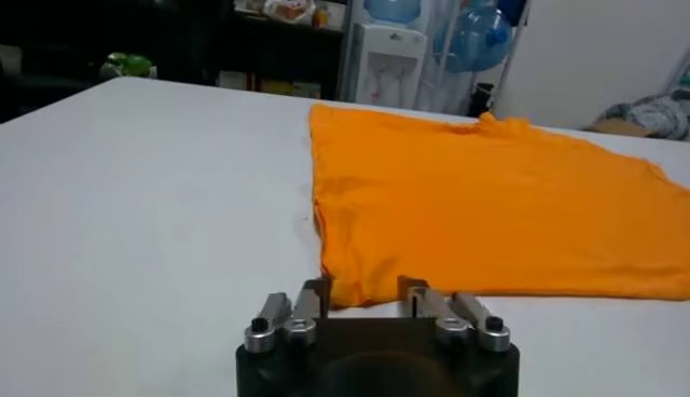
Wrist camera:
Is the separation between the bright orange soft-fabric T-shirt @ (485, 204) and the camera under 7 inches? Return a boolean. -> False
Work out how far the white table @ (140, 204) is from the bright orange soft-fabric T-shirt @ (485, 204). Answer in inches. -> Straight line: 12.6 inches.
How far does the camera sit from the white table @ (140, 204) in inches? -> Maybe 11.3 inches.
